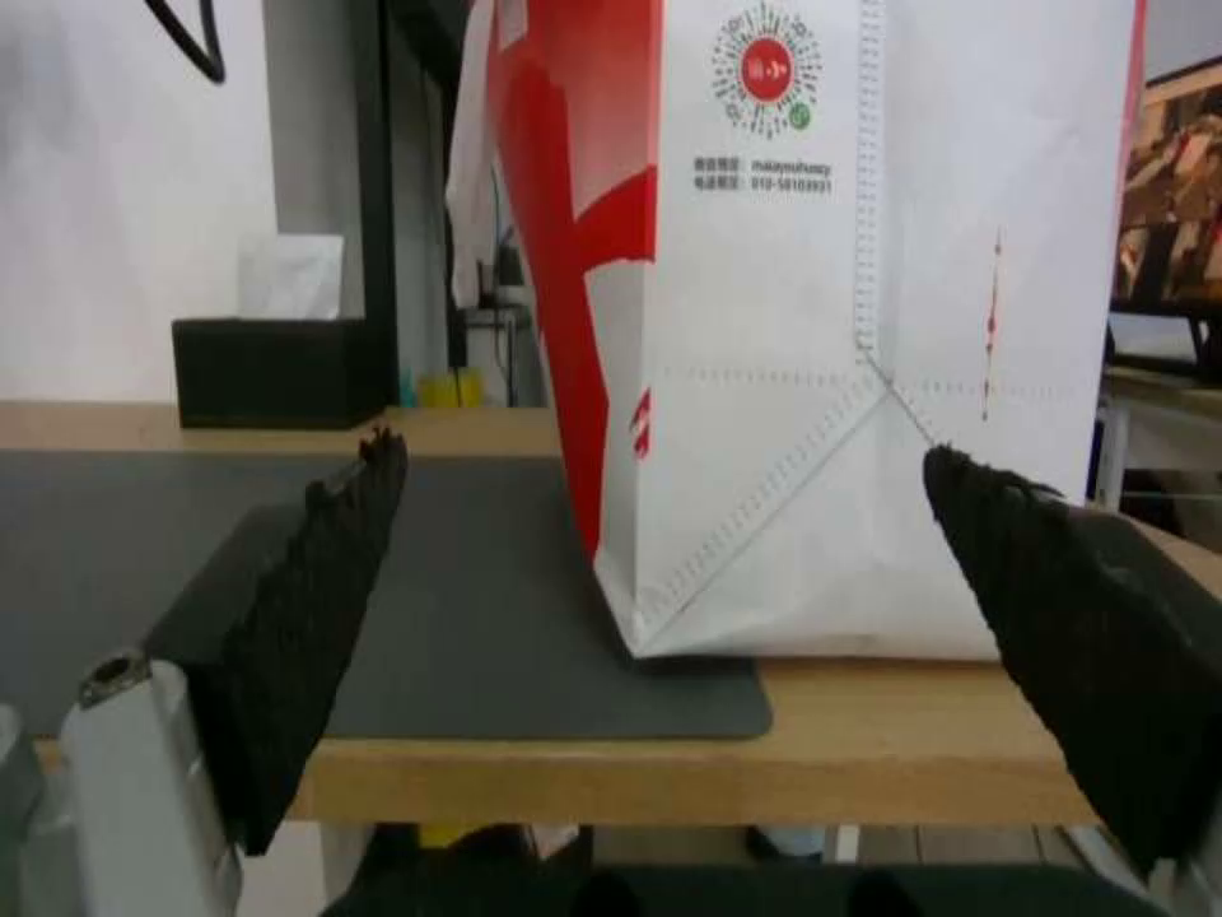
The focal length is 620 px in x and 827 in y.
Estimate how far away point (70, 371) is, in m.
0.865
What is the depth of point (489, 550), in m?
0.406
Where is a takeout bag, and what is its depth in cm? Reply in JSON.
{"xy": [828, 320], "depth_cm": 25.8}
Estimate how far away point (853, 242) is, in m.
0.255
